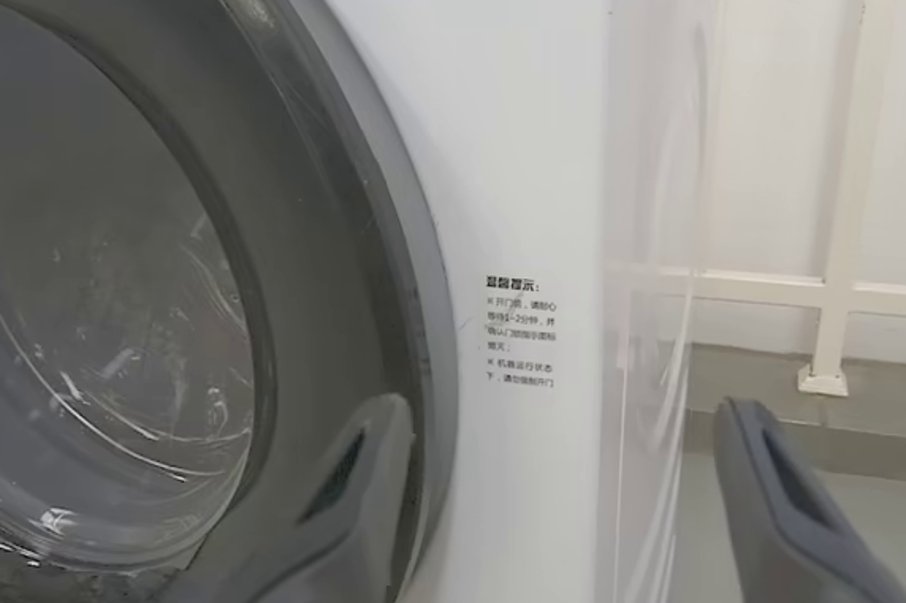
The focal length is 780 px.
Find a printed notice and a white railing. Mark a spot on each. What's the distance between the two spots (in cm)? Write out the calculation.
Printed notice: at (520, 328), depth ≈ 31.1 cm
White railing: at (787, 288), depth ≈ 107.1 cm
Difference across the image ≈ 35.8 cm
Depth difference = 107.1 - 31.1 = 76.0 cm
Total distance = √(difference across the image² + depth difference²) = √(35.8² + 76.0²) = 84.0 cm
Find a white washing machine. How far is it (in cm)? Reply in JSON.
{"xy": [154, 43], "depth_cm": 28.2}
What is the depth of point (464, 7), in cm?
27.8
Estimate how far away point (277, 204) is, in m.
0.279
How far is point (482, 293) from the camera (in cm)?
31.1
